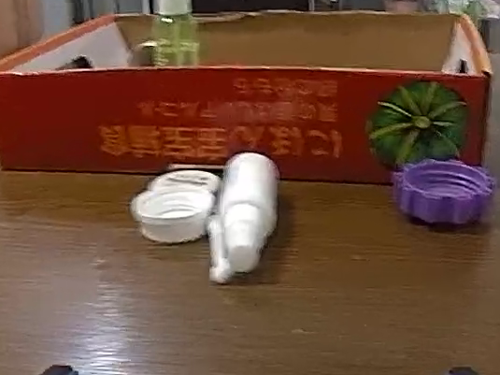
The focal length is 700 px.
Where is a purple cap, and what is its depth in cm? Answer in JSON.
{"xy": [435, 191], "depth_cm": 35.5}
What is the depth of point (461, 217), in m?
0.35
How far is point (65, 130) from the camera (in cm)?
44.1
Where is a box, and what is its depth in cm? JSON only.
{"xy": [332, 93], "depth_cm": 39.3}
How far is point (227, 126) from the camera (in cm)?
41.6
